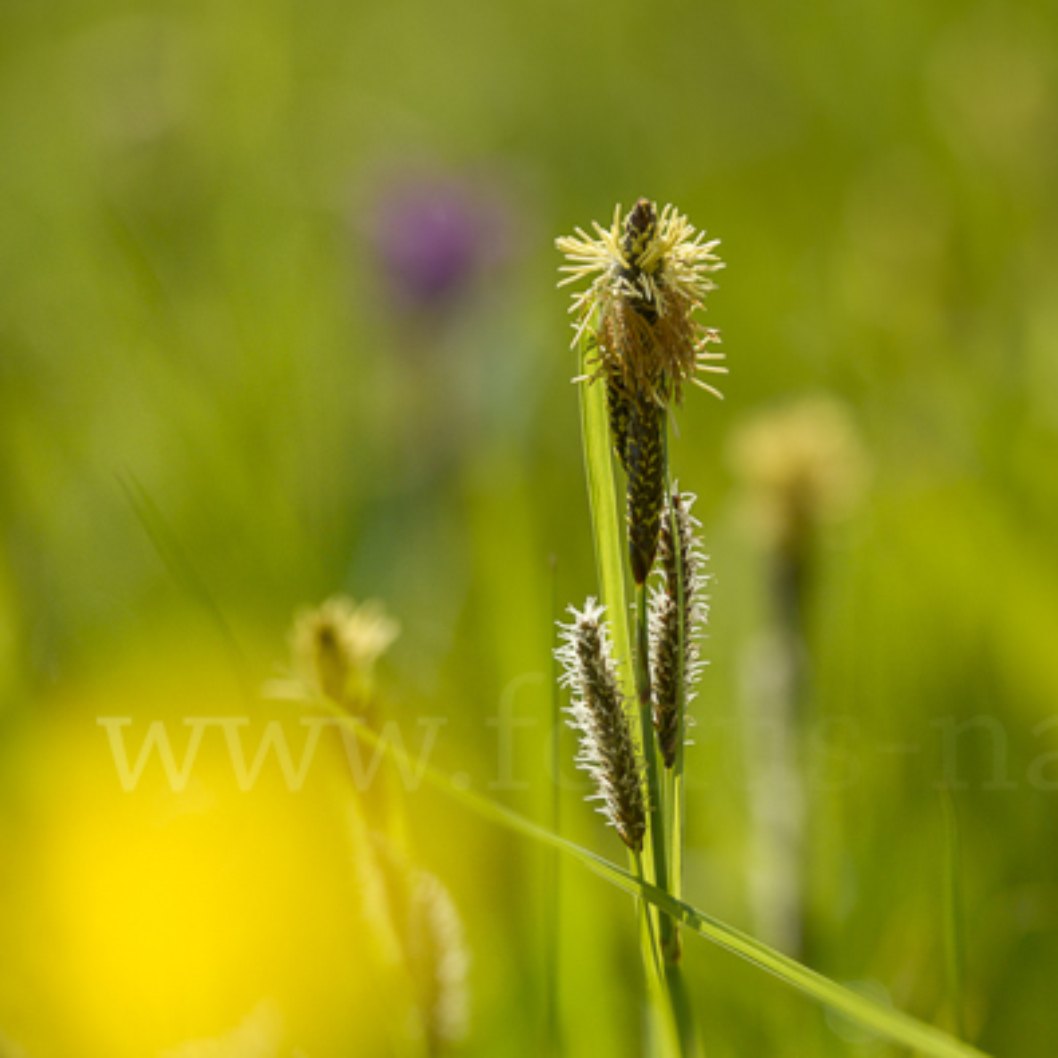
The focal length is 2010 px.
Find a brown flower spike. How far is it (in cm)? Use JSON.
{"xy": [644, 344], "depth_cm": 12.0}
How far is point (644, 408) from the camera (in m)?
0.120
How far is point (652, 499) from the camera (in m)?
0.121
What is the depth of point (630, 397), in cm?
12.0
